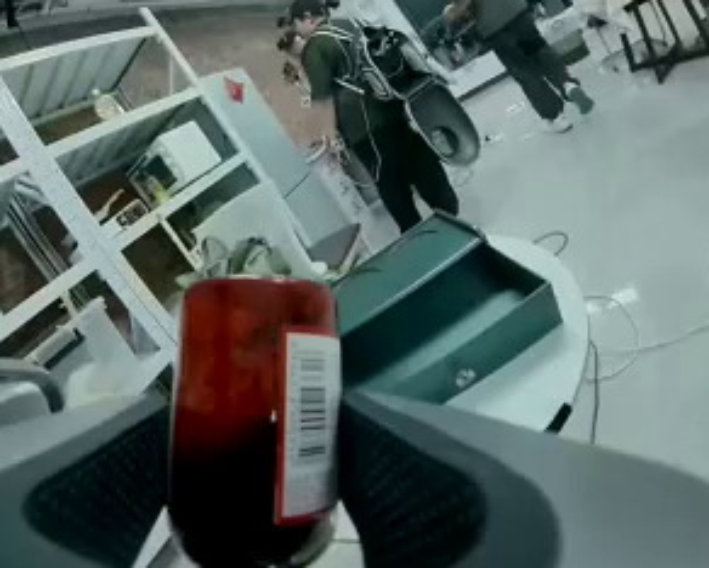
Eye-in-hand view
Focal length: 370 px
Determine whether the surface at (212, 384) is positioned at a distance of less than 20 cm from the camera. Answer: Yes.
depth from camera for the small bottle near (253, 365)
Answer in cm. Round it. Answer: 10
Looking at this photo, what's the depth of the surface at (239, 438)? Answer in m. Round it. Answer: 0.10
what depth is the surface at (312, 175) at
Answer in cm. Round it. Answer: 227
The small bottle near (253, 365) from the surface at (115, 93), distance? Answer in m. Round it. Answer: 2.38
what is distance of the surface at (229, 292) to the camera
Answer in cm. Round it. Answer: 10
